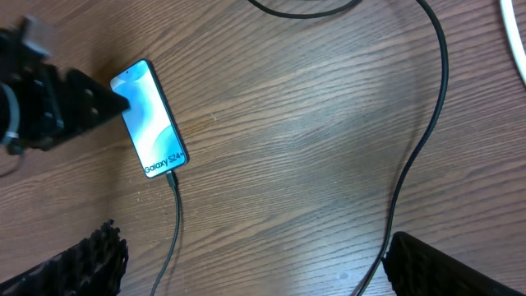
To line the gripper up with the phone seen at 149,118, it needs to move 159 mm left.
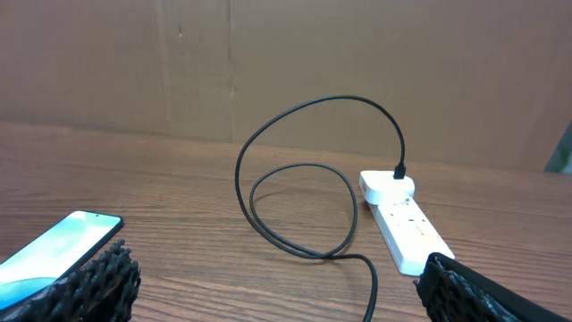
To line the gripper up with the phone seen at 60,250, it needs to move 252 mm left.
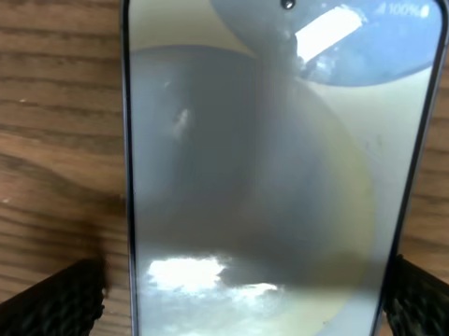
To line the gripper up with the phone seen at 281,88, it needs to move 13 mm right.
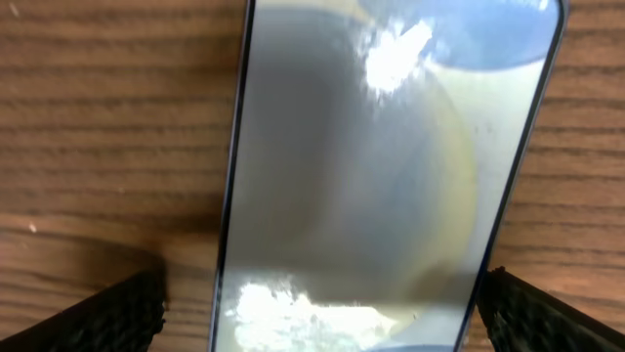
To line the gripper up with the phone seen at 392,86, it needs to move 22 mm right.
